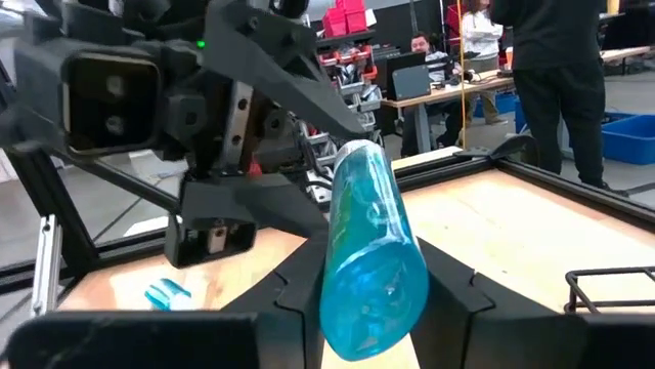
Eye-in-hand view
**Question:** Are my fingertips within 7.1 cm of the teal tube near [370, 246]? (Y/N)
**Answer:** Y.

